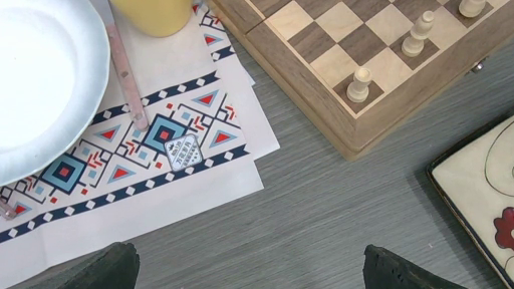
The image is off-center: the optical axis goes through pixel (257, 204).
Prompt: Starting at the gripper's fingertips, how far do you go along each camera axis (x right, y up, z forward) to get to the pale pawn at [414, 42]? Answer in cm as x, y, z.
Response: [13.0, 14.9, 16.7]

